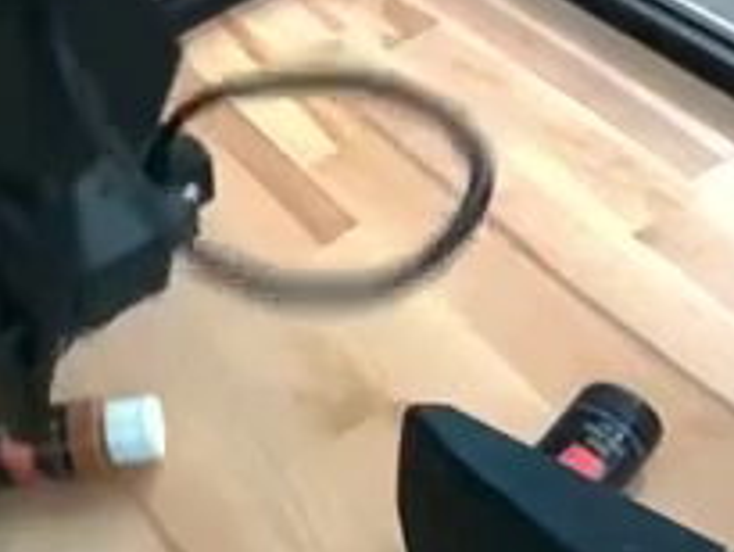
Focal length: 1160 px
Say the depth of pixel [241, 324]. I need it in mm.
Approximately 552 mm

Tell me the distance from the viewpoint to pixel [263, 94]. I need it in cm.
Approximately 66.3 cm

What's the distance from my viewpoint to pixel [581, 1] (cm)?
Approximately 68.2 cm

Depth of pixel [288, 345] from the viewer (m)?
Approximately 0.541 m

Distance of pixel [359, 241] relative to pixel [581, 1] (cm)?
Approximately 20.6 cm

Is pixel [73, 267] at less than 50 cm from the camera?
Yes

